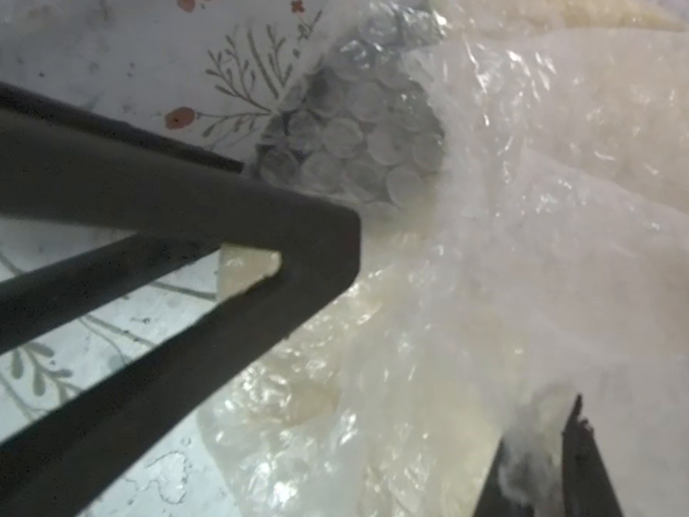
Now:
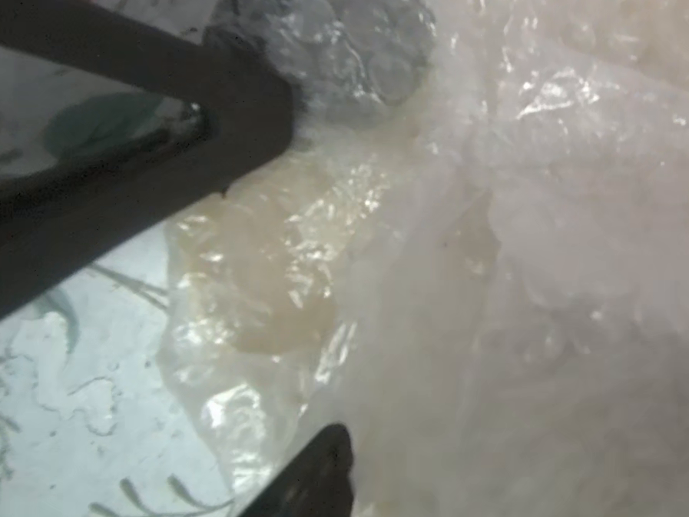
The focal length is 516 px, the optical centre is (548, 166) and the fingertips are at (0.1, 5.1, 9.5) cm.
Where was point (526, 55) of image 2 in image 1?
[523, 168]
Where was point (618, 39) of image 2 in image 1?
[599, 157]
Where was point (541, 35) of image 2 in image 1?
[536, 152]
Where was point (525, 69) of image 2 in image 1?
[521, 180]
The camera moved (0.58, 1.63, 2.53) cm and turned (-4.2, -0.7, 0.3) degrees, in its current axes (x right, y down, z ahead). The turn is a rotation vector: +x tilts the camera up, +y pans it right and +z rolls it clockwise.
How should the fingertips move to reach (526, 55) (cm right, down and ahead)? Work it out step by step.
Same point in image 1: (523, 168)
Lens distortion: small, but non-square pixels can throw off triangulation
Estimated depth ≈ 12.1 cm
Right of the camera ≈ -0.5 cm
Down from the camera ≈ -2.4 cm
Offset = (right, down, depth) - fingertips = (-0.5, -2.4, 12.1) - (0.1, 5.1, 9.5) = (-0.6, -7.5, 2.6) cm
Between the fingers? no
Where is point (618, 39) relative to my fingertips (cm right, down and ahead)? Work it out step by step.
Same point in image 1: (599, 157)
Lens distortion: small, but non-square pixels can throw off triangulation
Estimated depth ≈ 12.3 cm
Right of the camera ≈ 1.7 cm
Down from the camera ≈ -2.8 cm
Offset = (right, down, depth) - fingertips = (1.7, -2.8, 12.3) - (0.1, 5.1, 9.5) = (1.6, -7.9, 2.8) cm
Between the fingers? no
